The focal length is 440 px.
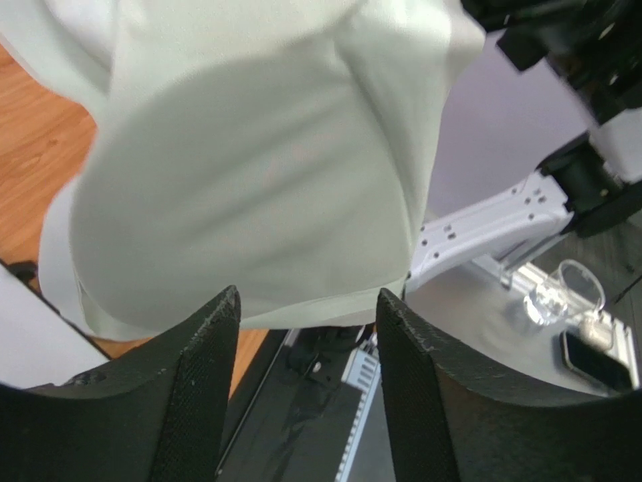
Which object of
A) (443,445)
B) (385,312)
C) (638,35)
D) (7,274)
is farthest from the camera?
(7,274)

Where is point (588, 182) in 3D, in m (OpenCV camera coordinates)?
(0.271, -0.059, 0.445)

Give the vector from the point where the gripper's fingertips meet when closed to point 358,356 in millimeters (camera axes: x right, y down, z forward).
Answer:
(53, 129, 413)

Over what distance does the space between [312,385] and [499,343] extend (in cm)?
34.0

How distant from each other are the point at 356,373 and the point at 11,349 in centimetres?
36.9

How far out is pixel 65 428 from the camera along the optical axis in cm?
4.5

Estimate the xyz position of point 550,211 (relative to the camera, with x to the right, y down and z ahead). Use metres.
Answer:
(0.234, -0.030, 0.449)

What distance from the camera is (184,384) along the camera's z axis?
0.082 meters

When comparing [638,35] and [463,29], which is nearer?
[463,29]

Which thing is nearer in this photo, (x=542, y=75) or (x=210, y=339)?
(x=210, y=339)

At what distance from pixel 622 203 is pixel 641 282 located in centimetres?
272.9

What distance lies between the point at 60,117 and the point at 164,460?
64.5cm

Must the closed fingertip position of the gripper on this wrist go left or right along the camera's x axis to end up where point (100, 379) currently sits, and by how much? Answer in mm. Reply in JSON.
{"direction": "left", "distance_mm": 33}

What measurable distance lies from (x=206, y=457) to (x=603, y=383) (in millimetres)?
812

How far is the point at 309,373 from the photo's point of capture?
1.694ft

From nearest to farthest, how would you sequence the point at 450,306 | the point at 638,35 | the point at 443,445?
1. the point at 443,445
2. the point at 638,35
3. the point at 450,306

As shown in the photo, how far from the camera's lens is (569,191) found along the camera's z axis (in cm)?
45.5

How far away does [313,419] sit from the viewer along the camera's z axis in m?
0.491

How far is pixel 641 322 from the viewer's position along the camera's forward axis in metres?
2.375

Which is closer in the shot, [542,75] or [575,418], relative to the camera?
[575,418]

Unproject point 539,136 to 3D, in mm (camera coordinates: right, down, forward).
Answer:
(325, -156, 654)

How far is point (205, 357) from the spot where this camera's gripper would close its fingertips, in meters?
0.056

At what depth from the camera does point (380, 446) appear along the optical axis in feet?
1.664

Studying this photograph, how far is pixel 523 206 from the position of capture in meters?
0.460

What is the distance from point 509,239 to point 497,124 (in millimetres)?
275

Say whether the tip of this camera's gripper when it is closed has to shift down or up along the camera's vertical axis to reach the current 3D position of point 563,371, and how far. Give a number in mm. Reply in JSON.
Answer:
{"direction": "down", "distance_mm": 192}

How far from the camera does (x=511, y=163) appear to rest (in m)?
0.698
